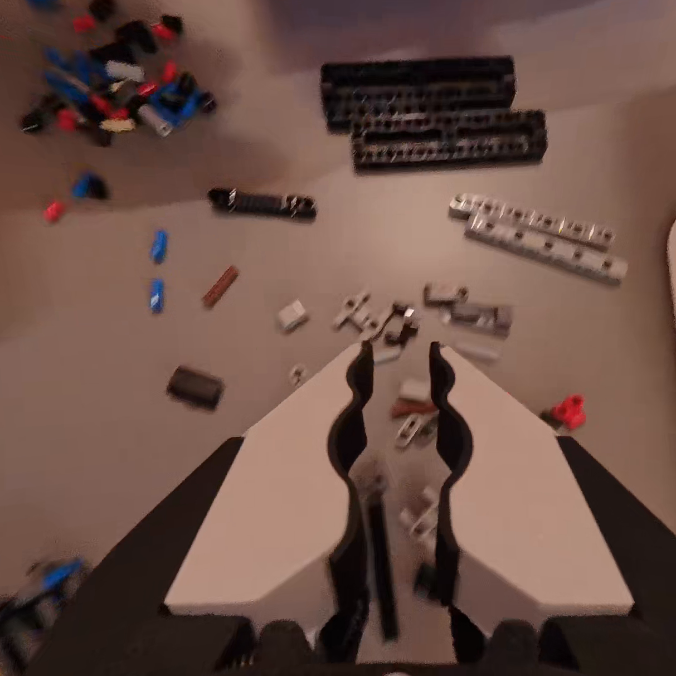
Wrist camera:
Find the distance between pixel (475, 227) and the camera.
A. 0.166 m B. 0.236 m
B

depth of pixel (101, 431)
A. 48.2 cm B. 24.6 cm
B

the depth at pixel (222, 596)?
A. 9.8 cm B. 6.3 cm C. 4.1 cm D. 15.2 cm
B

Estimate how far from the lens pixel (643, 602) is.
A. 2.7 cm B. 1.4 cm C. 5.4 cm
C

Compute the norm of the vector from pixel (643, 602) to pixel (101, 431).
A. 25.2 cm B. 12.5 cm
A

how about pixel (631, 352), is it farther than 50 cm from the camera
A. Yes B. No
B

